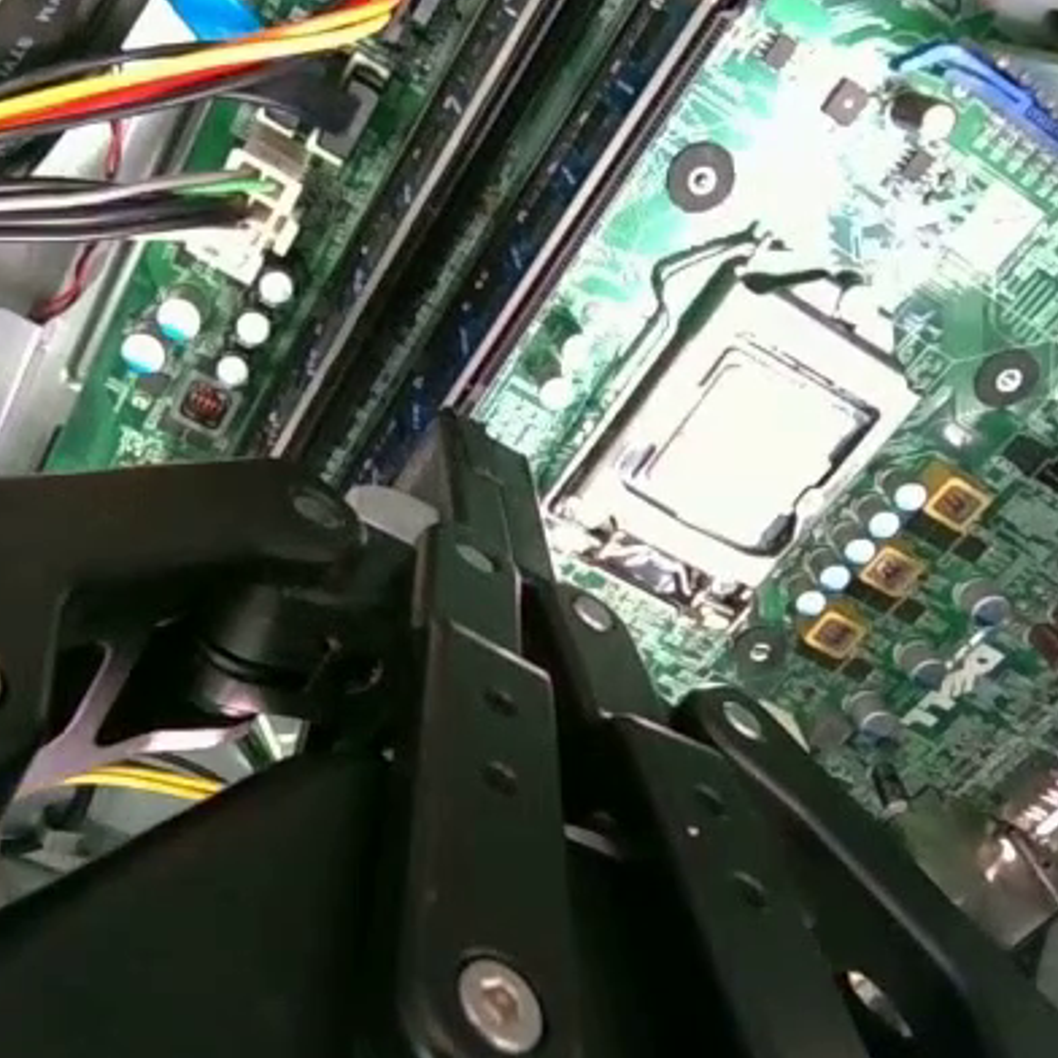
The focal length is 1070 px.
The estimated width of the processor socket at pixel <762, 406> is 0.064 meters.
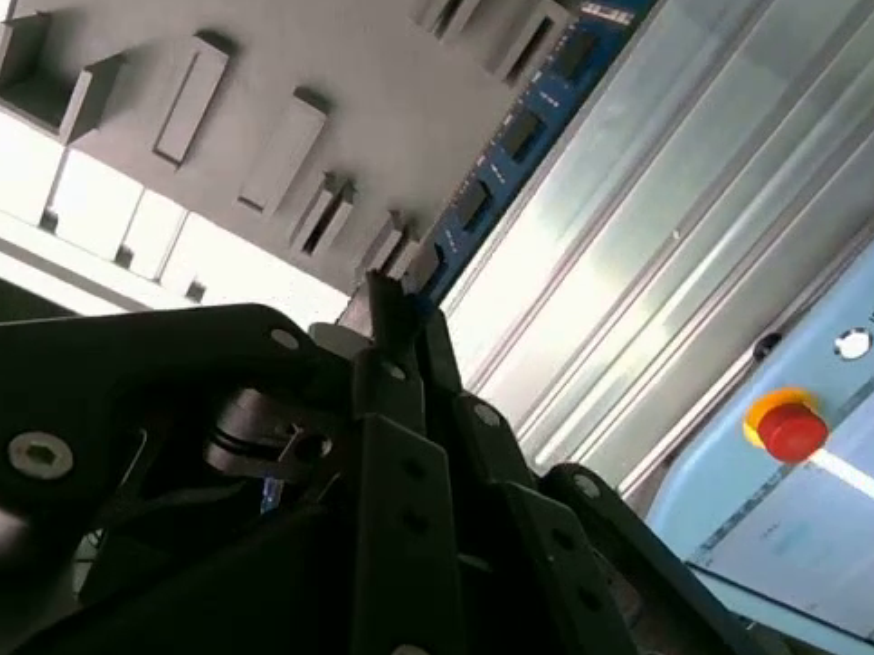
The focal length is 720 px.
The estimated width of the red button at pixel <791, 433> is 0.028 meters.
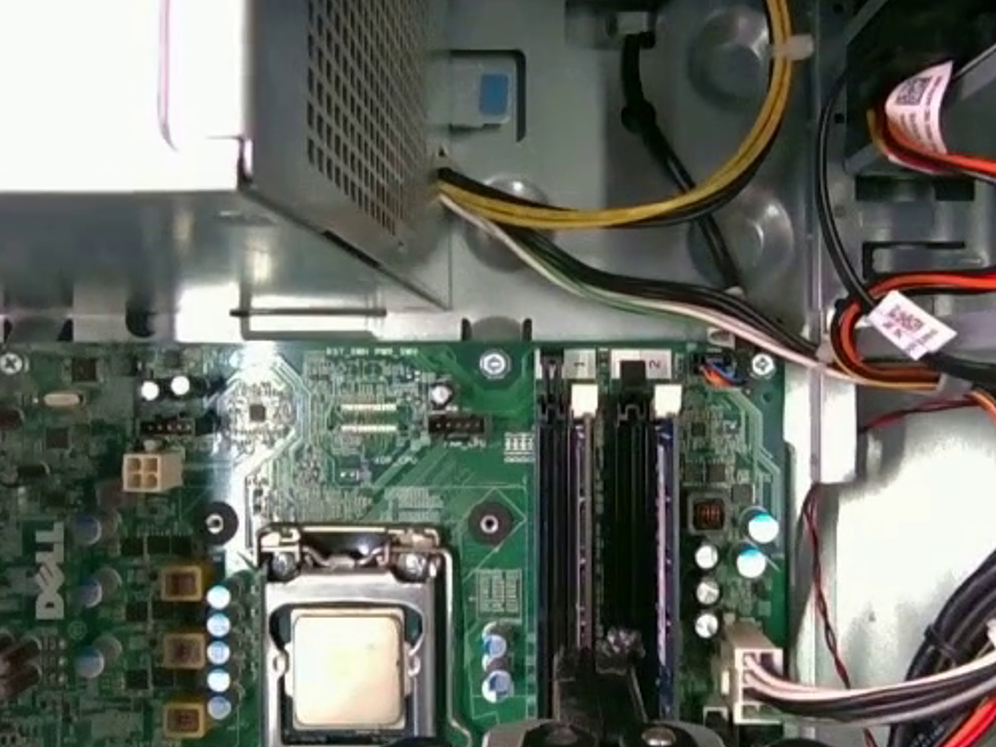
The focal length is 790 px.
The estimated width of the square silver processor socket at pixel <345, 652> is 0.031 meters.
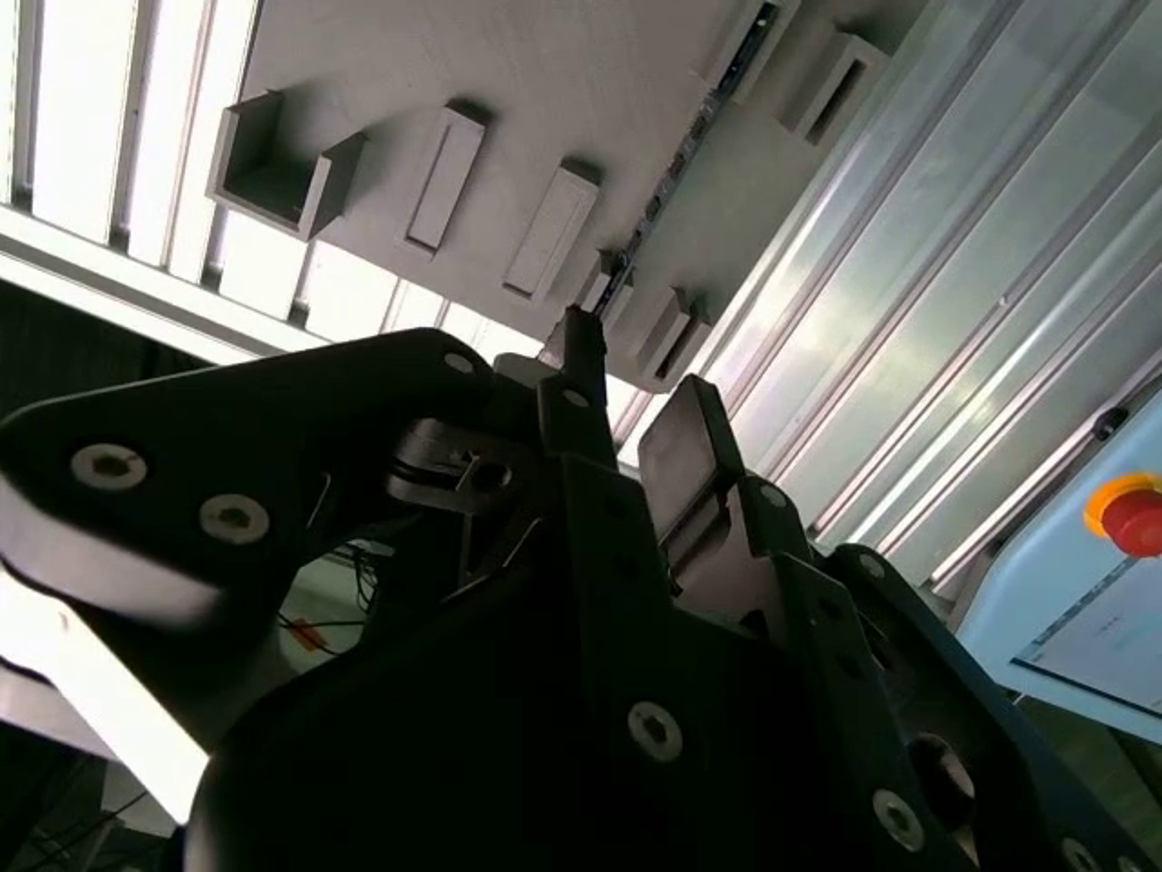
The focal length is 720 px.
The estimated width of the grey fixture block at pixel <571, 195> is 0.019 meters.
